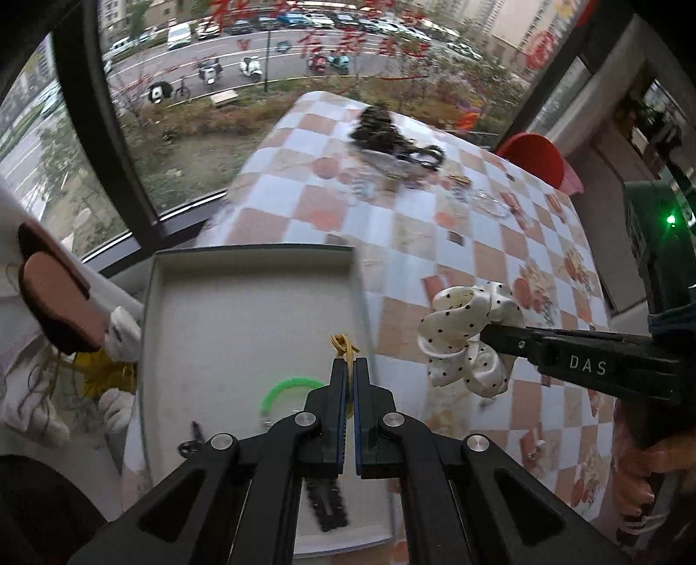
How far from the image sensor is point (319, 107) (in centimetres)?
43.3

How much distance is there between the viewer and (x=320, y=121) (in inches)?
16.10

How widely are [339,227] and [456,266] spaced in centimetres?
16.1

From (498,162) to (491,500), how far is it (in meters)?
0.67

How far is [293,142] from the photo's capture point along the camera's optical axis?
36.9 centimetres

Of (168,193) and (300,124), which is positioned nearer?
(300,124)

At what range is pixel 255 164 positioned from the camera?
0.34 m

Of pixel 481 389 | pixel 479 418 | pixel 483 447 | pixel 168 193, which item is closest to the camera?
pixel 483 447

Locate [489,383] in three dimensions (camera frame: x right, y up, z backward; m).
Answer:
(0.092, -0.058, -0.156)

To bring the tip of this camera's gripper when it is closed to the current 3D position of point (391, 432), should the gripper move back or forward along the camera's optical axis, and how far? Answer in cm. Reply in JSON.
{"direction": "back", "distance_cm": 5.8}

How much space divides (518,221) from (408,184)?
232mm

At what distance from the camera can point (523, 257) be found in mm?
382

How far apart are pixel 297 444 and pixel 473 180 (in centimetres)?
51.7

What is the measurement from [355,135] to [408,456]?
1.452 feet

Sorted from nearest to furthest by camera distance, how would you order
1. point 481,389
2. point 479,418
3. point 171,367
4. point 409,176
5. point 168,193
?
1. point 481,389
2. point 171,367
3. point 479,418
4. point 409,176
5. point 168,193

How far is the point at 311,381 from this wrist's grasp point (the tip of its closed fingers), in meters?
0.12

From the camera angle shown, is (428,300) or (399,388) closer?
(399,388)

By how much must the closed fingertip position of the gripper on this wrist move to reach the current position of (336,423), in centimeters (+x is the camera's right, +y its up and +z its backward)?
(-0.5, -0.6, 5.1)

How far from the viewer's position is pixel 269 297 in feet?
0.86

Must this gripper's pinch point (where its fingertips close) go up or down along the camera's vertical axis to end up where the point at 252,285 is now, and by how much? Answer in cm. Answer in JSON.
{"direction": "up", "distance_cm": 4.7}

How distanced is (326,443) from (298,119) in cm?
49.7

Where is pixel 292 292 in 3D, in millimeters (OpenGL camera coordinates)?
(-59, 5, -270)

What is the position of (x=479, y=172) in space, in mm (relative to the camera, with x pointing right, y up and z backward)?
(258, 252, -457)

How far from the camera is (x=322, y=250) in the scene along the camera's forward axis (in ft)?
0.88

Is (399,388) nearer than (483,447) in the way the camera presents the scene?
No

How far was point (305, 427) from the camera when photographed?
0.07m

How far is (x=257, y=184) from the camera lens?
31.9 centimetres
